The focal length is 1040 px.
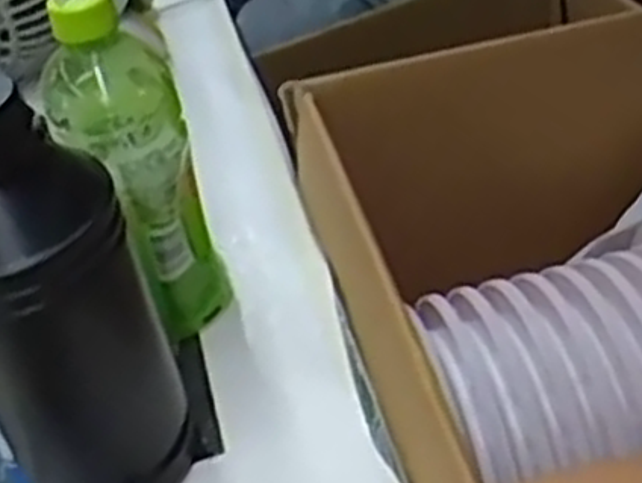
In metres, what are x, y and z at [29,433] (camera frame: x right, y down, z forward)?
(-0.127, 0.084, 0.483)

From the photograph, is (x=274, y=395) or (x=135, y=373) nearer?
(x=135, y=373)

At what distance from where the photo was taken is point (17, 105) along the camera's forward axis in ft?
1.358

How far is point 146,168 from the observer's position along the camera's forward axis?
538 mm

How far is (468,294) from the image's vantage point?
0.610m

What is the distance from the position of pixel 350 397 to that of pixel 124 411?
0.119m

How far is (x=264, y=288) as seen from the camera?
0.635m

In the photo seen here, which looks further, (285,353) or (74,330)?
(285,353)

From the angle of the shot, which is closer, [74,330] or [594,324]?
[74,330]

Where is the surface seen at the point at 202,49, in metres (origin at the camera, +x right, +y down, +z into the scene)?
(-0.096, -0.156, 0.847)

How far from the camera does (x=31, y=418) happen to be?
1.565 ft

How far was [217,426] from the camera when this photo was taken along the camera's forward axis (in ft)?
1.849

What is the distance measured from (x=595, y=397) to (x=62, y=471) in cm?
26.9

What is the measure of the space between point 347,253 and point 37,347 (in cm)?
19.1

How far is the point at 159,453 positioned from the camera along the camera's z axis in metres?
0.532

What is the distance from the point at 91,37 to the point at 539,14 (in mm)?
786

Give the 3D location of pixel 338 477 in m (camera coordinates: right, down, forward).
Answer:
(0.009, 0.116, 0.529)

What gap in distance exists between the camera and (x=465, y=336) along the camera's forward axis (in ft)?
1.924

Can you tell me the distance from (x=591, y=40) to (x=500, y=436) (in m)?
0.305

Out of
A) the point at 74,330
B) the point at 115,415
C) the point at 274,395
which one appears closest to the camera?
the point at 74,330

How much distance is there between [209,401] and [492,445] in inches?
6.02

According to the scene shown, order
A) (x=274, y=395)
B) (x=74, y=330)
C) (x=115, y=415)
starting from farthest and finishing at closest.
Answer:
(x=274, y=395) > (x=115, y=415) > (x=74, y=330)

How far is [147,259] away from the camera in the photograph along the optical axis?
57.3 centimetres
